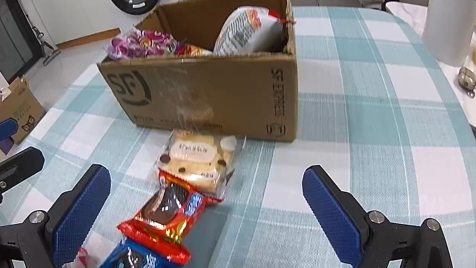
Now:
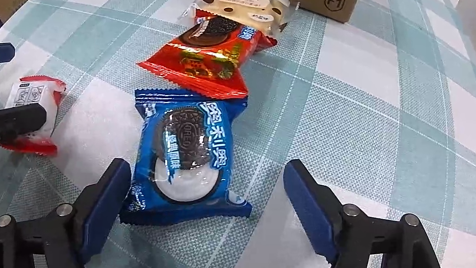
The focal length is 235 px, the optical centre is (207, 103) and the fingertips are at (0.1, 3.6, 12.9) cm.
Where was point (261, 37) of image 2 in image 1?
[207, 201]
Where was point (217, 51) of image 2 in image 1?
[166, 231]
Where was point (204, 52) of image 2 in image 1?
[158, 230]
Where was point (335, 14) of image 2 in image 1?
[281, 138]
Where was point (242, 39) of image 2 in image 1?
[187, 216]
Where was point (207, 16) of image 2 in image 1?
[166, 179]
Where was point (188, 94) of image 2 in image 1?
[155, 255]
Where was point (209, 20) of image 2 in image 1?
[165, 189]
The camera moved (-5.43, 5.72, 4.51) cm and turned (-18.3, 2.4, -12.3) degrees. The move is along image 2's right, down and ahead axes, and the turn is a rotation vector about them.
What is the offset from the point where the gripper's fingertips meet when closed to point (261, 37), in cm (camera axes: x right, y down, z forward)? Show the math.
In image 1: (207, 201)
Lens distortion: too large to triangulate
Estimated depth ~ 14.2 cm
Right of the camera ~ 3.4 cm
Down from the camera ~ -4.2 cm
From the fingertips = (right, down, depth) - fingertips = (3.4, -4.2, 14.2) - (0.1, 3.6, 12.9) = (3.3, -7.8, 1.3) cm
Is that point where the fingertips would close? no
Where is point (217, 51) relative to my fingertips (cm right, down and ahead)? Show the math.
In image 1: (166, 231)
Lens distortion: too large to triangulate
Estimated depth ~ 12.7 cm
Right of the camera = (x - centre x) * depth / focal length = (217 - 207) * 12.7 / 235 = 0.5 cm
Down from the camera = (y - centre y) * depth / focal length = (51 - 103) * 12.7 / 235 = -2.8 cm
From the fingertips = (right, down, depth) - fingertips = (0.5, -2.8, 12.7) - (0.1, 3.6, 12.9) = (0.4, -6.4, -0.2) cm
Is that point where the fingertips would close? no
